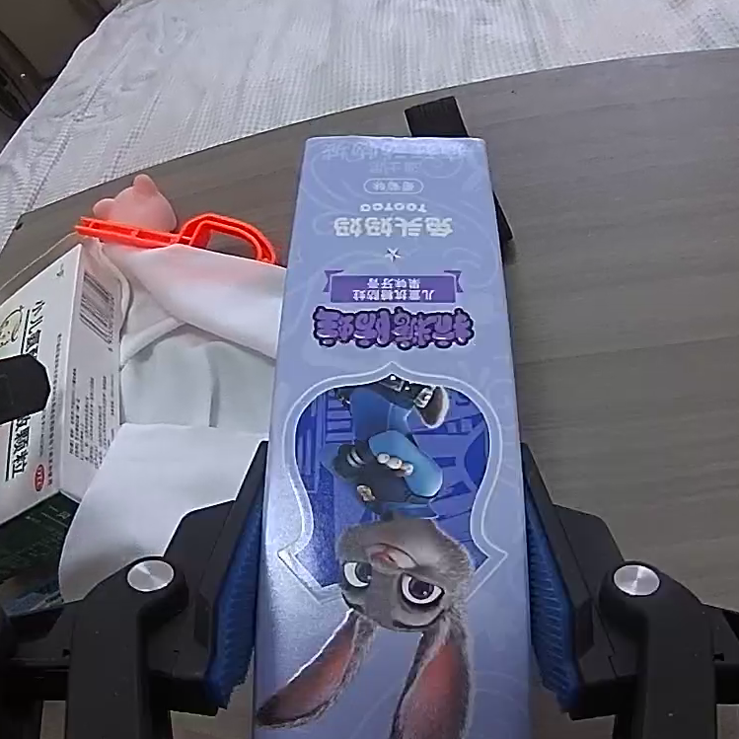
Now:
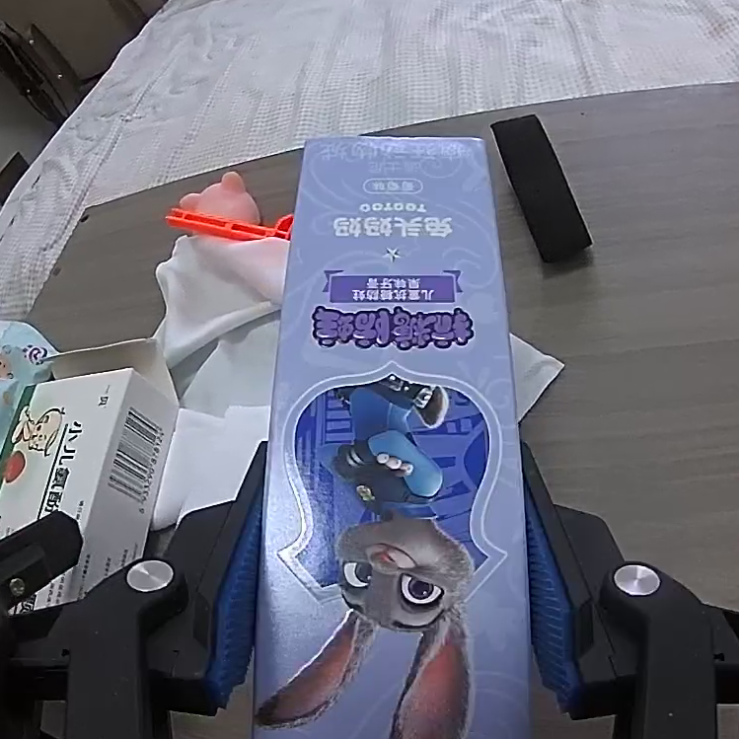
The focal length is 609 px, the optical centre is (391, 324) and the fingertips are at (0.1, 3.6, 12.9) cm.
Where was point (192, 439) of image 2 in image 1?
[124, 451]
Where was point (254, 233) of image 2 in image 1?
[159, 240]
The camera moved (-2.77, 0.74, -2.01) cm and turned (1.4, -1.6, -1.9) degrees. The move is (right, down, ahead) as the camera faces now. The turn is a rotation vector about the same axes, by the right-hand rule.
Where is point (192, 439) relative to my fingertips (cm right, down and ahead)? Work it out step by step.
Same point in image 1: (124, 451)
Lens distortion: too large to triangulate
Estimated depth ≈ 21.6 cm
Right of the camera ≈ -7.4 cm
Down from the camera ≈ 4.3 cm
Offset = (right, down, depth) − fingertips = (-7.4, 4.3, 21.6) − (0.1, 3.6, 12.9) = (-7.5, 0.7, 8.7) cm
Is that point where the fingertips would close? no
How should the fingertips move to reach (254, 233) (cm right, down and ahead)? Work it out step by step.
Same point in image 1: (159, 240)
Lens distortion: too large to triangulate
Estimated depth ≈ 25.8 cm
Right of the camera ≈ -6.0 cm
Down from the camera ≈ -3.9 cm
Offset = (right, down, depth) − fingertips = (-6.0, -3.9, 25.8) − (0.1, 3.6, 12.9) = (-6.1, -7.5, 12.9) cm
Is that point where the fingertips would close? no
